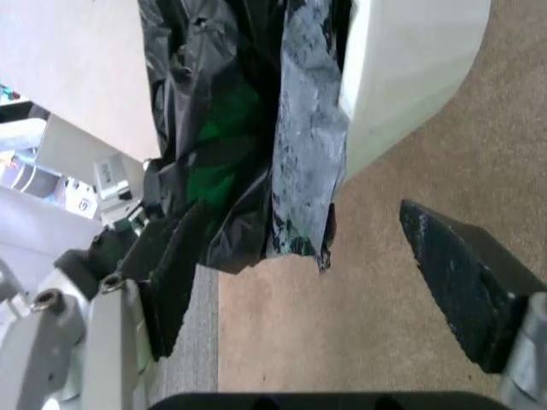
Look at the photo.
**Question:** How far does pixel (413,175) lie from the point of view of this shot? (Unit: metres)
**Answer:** The depth is 0.517 metres.

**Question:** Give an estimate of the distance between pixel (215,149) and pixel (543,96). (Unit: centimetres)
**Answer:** Straight line: 51.1 centimetres.

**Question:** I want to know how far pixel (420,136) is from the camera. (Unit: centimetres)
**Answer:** It's 52.3 centimetres away.

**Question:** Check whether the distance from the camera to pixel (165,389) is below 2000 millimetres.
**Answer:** yes

